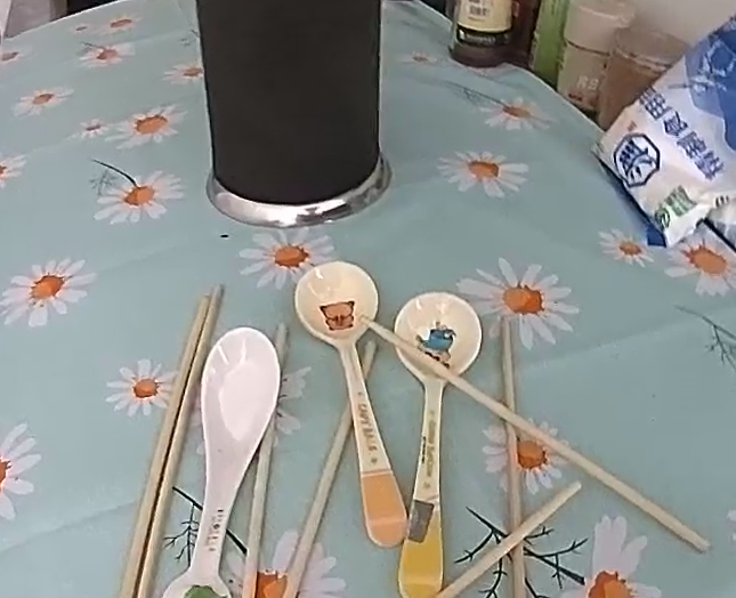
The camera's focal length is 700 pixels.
The z-distance from the camera to the surface at (x=690, y=562) is 26.0 centimetres.
Looking at the surface at (x=92, y=194) and the surface at (x=235, y=403), the camera sits closer to the surface at (x=235, y=403).
For the surface at (x=687, y=414) versus the surface at (x=82, y=102), closer to the camera is the surface at (x=687, y=414).
distance from the surface at (x=82, y=102) to the surface at (x=449, y=196) is roughly 36.0 centimetres
The 3D distance between the surface at (x=690, y=562) and the surface at (x=687, y=414) comes to 8.3 centimetres.
The surface at (x=51, y=156) appears at a camera distance of 51.8 centimetres.
